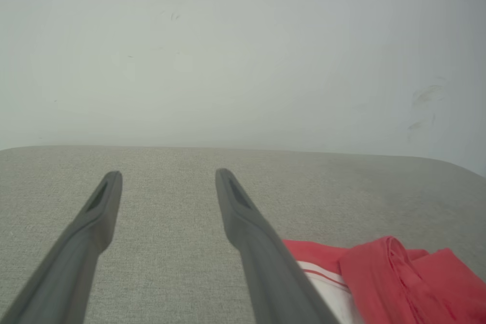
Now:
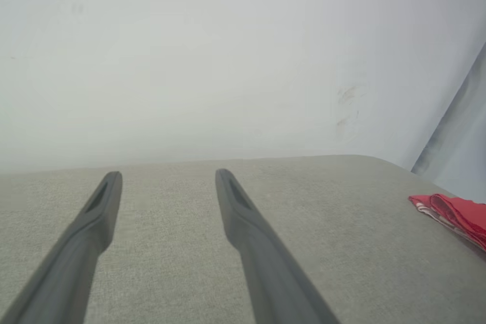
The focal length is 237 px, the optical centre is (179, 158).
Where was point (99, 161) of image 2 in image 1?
[176, 146]
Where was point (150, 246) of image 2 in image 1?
hidden
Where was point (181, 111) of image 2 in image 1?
[251, 107]
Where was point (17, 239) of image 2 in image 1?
[139, 188]
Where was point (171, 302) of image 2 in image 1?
hidden
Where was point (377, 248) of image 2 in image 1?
[433, 231]
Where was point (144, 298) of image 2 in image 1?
hidden
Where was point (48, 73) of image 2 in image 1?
[146, 71]
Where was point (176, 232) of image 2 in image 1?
[254, 197]
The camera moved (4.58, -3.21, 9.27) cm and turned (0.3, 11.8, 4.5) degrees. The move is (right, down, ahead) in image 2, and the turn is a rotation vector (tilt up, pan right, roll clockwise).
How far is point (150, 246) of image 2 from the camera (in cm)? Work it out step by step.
Same point in image 1: hidden, so can't triangulate
Depth ≈ 25.6 cm
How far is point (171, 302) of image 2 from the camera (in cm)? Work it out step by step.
Same point in image 1: hidden, so can't triangulate
Depth ≈ 20.4 cm
